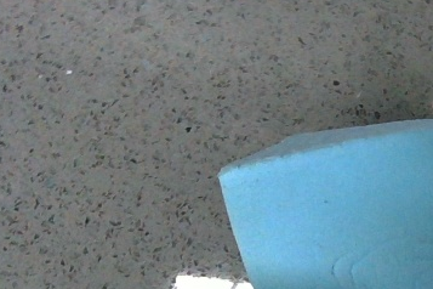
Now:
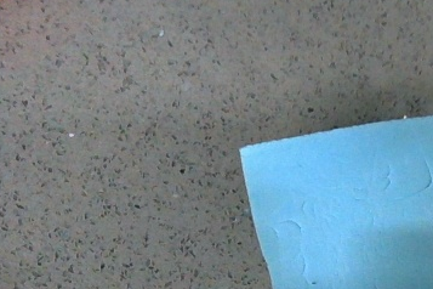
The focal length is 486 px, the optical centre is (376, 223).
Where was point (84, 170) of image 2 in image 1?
[79, 113]
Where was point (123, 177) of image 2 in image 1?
[121, 127]
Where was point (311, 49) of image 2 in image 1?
[345, 16]
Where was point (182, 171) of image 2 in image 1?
[188, 130]
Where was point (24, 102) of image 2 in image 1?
[19, 27]
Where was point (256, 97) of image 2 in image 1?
[279, 61]
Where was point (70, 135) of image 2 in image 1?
[68, 72]
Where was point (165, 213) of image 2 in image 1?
[164, 172]
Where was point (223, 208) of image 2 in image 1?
hidden
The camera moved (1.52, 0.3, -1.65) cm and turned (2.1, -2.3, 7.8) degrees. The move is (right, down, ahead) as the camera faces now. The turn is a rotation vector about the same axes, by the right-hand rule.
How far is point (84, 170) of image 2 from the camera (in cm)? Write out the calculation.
In image 1: (79, 113)
Lens distortion: small
Without the rotation = (79, 113) rotated by (-2.1, 2.3, -7.8) degrees = (96, 173)
Disparity in x = 96 - 84 = 12 px
Pixels from centre = 96 - 376 = -280 px
Depth = (focal length * move right - pixels from centre * move ahead) / disparity = (486 * 1.52 - (-280) * (-1.65)) / 12 = (738.72 - 462) / 12 = 276.72 / 12 = 23.1 cm
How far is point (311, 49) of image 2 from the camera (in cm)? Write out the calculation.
In image 1: (345, 16)
Lens distortion: small
Without the rotation = (345, 16) rotated by (-2.1, 2.3, -7.8) degrees = (339, 42)
Disparity in x = 339 - 311 = 28 px
Pixels from centre = 339 - 376 = -37 px
Depth = (focal length * move right - pixels from centre * move ahead) / disparity = (486 * 1.52 - (-37) * (-1.65)) / 28 = (738.72 - 61.05) / 28 = 677.67 / 28 = 24.2 cm
